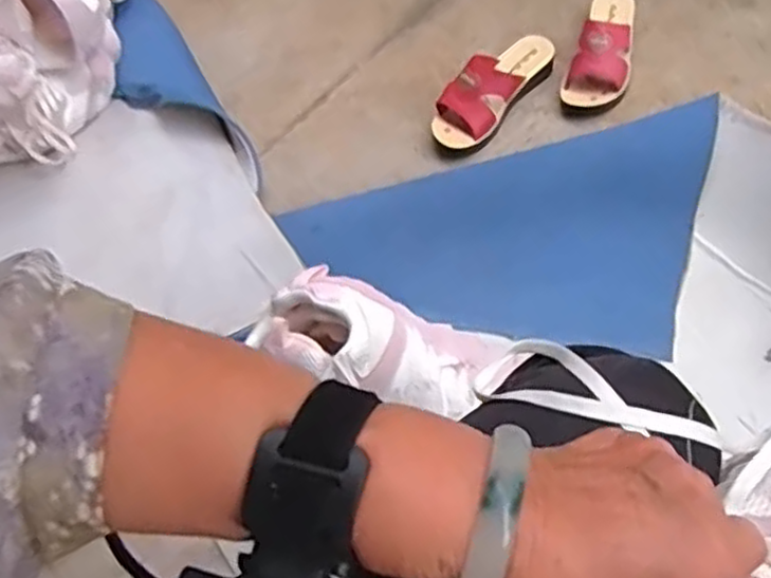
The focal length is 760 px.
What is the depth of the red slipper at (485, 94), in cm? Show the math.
Opposite edges: (541, 35), (440, 150)
True size across the view ≈ 21.0 cm
Size in the image = √((541 - 440)² + (150 - 35)²) = 153 px
Distance from the camera = focal length × true size / size in the image = 760 × 21.0 / 153 = 104.3 cm
